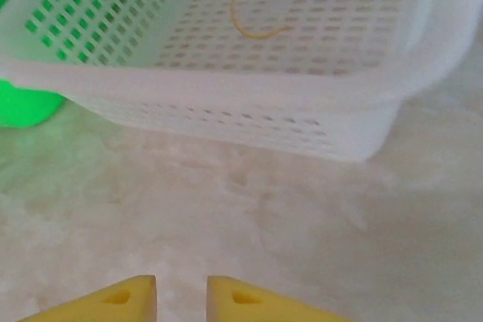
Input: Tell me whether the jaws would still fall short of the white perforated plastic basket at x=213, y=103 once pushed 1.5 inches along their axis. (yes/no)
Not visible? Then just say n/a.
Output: yes
